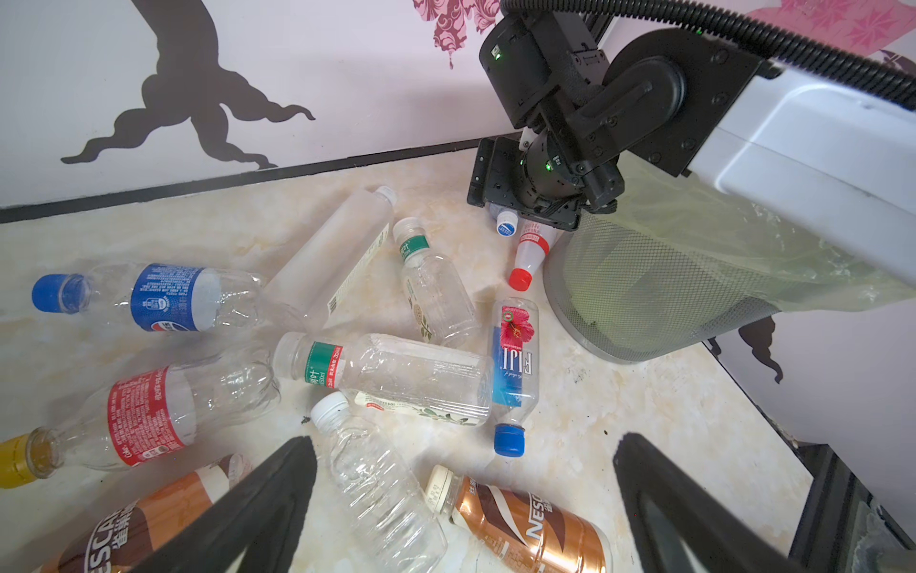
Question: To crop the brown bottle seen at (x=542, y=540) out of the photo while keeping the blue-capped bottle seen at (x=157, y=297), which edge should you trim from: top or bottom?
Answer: bottom

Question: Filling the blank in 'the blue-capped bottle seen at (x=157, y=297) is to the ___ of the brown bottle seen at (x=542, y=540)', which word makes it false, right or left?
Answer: right

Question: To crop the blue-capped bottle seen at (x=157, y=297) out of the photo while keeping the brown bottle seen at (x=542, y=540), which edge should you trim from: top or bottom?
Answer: top

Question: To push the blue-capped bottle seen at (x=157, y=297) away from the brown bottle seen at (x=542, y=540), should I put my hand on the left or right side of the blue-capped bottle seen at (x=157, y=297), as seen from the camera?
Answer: right

